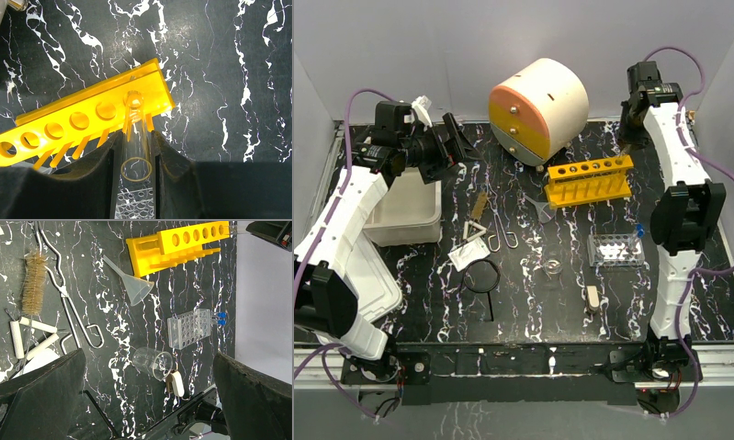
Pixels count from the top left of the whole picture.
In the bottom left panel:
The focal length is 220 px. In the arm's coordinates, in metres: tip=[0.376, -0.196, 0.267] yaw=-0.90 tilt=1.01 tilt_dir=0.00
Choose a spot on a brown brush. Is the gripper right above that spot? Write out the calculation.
Brown brush: at (34, 287)
Spot straight below the gripper: (34, 321)
Gap right in the picture ≈ -0.001 m
Gap up in the picture ≈ 0.049 m
Picture right, in the arm's axes = (cos(yaw), sin(yaw)) = (cos(-0.90), sin(-0.90)) = (0.622, -0.783)
Picture up, in the arm's axes = (-sin(yaw), cos(yaw)) = (0.783, 0.622)
Move = gap right × picture right + gap up × picture up = -0.001 × (0.622, -0.783) + 0.049 × (0.783, 0.622) = (0.038, 0.031) m
New position = tip + move = (0.376, -0.196) + (0.038, 0.031) = (0.414, -0.165) m
Distance to move = √(0.038² + 0.031²) = 0.049 m
Lined up (within 0.02 m)? 0.049 ≥ 0.02, so no
